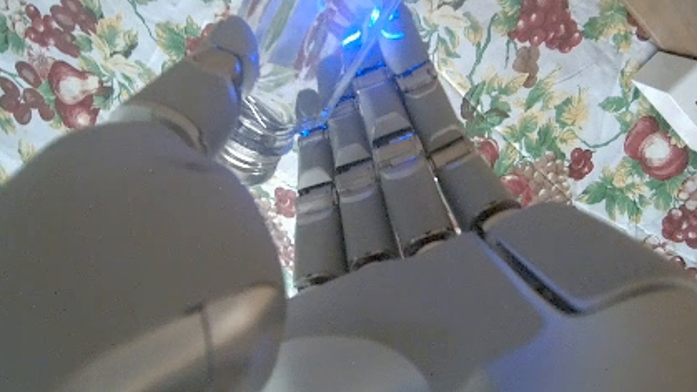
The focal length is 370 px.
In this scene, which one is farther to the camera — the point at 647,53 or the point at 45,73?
the point at 45,73

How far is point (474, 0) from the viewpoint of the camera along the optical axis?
431 millimetres

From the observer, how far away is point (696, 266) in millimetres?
513

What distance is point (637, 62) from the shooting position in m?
0.459

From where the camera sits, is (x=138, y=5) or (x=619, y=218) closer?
(x=138, y=5)

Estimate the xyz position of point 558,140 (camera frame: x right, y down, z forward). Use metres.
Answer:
(0.289, -0.071, 0.500)

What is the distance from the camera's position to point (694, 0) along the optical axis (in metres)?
0.323

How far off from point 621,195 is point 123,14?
0.714 meters

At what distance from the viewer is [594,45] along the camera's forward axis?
0.451 meters

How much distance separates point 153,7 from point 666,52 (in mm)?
638

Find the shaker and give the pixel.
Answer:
(305, 22)

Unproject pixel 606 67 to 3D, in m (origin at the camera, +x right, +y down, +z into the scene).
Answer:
(0.334, -0.154, 0.462)

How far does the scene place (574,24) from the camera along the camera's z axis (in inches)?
17.39

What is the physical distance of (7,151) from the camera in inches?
22.08

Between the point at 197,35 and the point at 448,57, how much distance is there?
1.046 ft

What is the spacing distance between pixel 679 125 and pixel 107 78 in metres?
0.747

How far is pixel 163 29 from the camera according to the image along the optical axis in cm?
46.7
